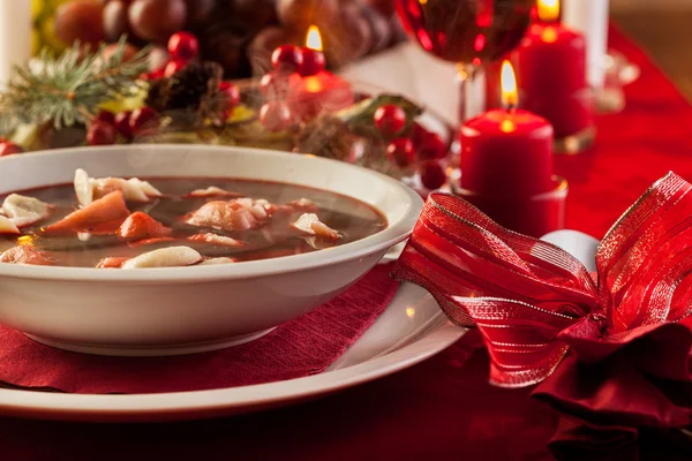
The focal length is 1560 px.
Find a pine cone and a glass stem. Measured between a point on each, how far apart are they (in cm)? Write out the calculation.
Pine cone: pixel (189, 91), depth ~ 85.3 cm
Glass stem: pixel (471, 91), depth ~ 99.3 cm
Offset in the image plane ~ 16.5 cm
Depth offset = 99.3 - 85.3 = 14.0 cm
Total distance = sqrt(offset in the image plane**2 + depth offset**2) = sqrt(16.5**2 + 14.0**2) = 21.6 cm
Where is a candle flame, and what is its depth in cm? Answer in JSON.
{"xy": [509, 85], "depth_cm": 81.5}
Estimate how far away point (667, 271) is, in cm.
64.2
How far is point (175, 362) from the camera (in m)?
0.645
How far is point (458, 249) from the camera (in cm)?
64.9
